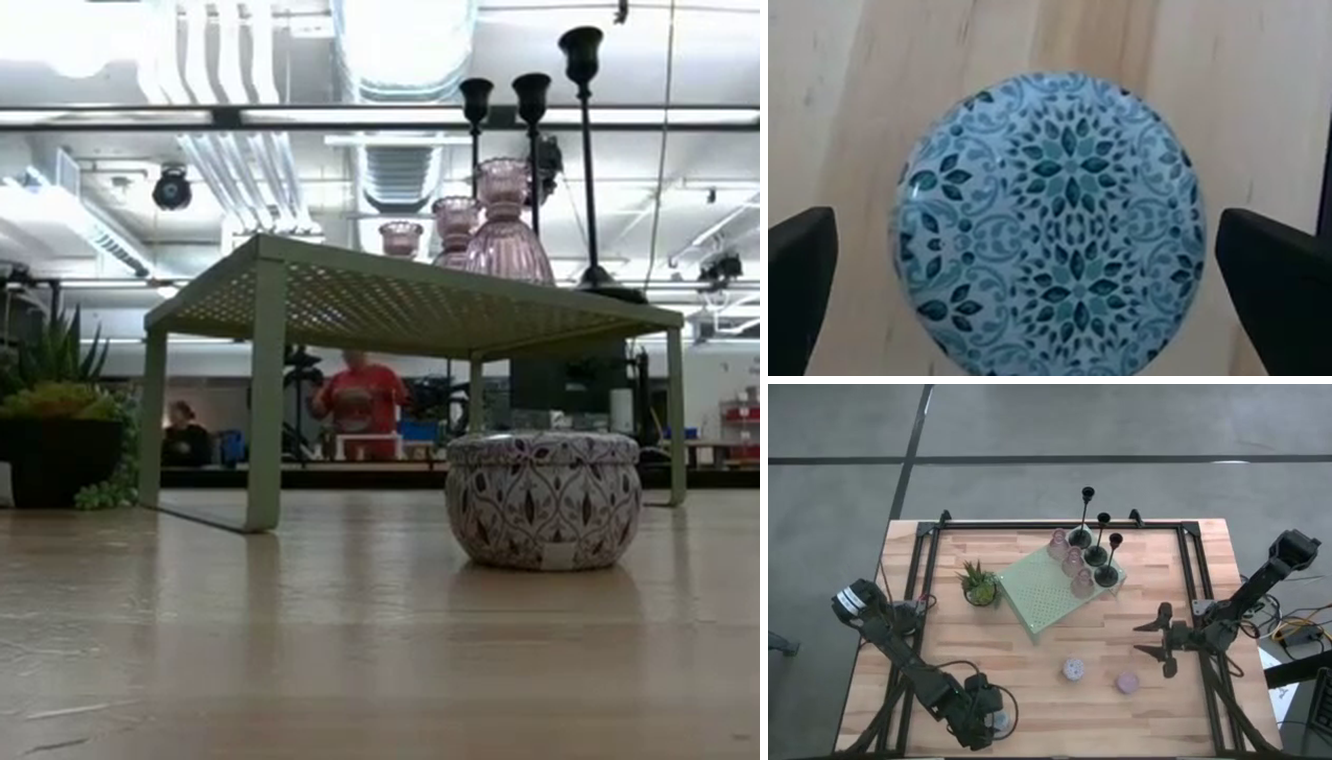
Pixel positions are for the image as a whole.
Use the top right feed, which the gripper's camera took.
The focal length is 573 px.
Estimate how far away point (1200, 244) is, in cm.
10.8
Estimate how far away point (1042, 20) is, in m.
0.146
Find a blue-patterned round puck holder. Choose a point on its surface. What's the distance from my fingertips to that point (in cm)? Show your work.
Where the fingertips would meet: pixel (1032, 232), depth ≈ 11.0 cm
Blue-patterned round puck holder: pixel (1054, 234), depth ≈ 10.0 cm
Ahead = object depth − fingertip depth = 10.0 − 11.0 = -1.0 cm
Right of the fingertips ≈ 0.3 cm
Down from the fingertips ≈ -0.1 cm
Total distance = √(ahead² + right² + down²) = √((-1.0)² + 0.3² + (-0.1)²) = 1.0 cm
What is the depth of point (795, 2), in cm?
13.0
